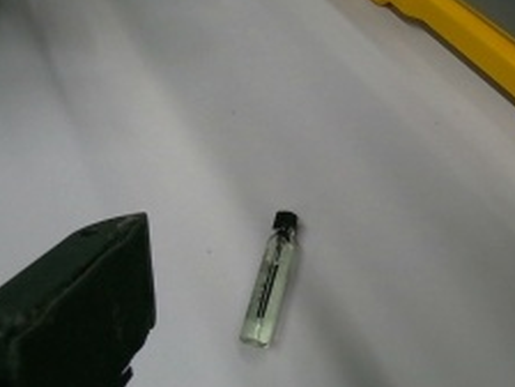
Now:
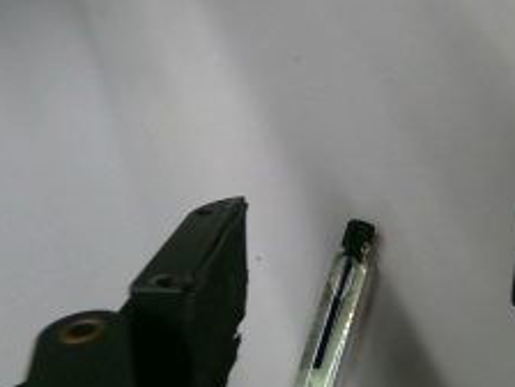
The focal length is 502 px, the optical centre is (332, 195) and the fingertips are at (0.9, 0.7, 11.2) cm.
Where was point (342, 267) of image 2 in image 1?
[275, 243]
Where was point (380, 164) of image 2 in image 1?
[299, 175]
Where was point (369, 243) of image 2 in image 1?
[293, 226]
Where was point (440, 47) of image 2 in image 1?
[339, 98]
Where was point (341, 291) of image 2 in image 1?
[277, 258]
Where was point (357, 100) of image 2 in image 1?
[279, 135]
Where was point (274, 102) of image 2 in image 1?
[216, 142]
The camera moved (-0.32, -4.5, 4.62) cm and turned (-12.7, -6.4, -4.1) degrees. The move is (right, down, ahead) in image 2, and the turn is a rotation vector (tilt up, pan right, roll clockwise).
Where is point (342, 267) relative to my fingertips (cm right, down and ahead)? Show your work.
Same point in image 1: (275, 243)
Lens distortion: small
Corrected for the turn = (275, 243) rotated by (12.7, 6.4, 4.1) degrees = (332, 129)
Parallax in y = 129 - 267 = -138 px
Pixels from centre = 129 - 195 = -66 px
Depth = (focal length * move down - pixels from centre * move ahead) / parallax = (502 * (-4.5) - (-66) * 4.62) / (-138) = (-2259 - (-304.92)) / (-138) = -1954.08 / (-138) = 14.2 cm
Right of the camera = (x - centre x) * depth / focal length = (342 - 332) * 14.2 / 502 = 0.3 cm
Down from the camera = (y - centre y) * depth / focal length = (267 - 195) * 14.2 / 502 = 2.0 cm
From the fingertips = (right, down, depth) - fingertips = (0.3, 2.0, 14.2) - (0.9, 0.7, 11.2) = (-0.6, 1.3, 3.0) cm
Between the fingers? no
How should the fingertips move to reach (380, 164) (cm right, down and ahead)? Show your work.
Same point in image 1: (299, 175)
Lens distortion: small
Corrected for the turn = (299, 175) rotated by (12.7, 6.4, 4.1) degrees = (361, 60)
Parallax in y = 60 - 164 = -104 px
Pixels from centre = 60 - 195 = -135 px
Depth = (focal length * move down - pixels from centre * move ahead) / parallax = (502 * (-4.5) - (-135) * 4.62) / (-104) = (-2259 - (-623.7)) / (-104) = -1635.3 / (-104) = 15.7 cm
Right of the camera = (x - centre x) * depth / focal length = (380 - 332) * 15.7 / 502 = 1.5 cm
Down from the camera = (y - centre y) * depth / focal length = (164 - 195) * 15.7 / 502 = -1.0 cm
From the fingertips = (right, down, depth) - fingertips = (1.5, -1.0, 15.7) - (0.9, 0.7, 11.2) = (0.6, -1.7, 4.5) cm
Between the fingers? no
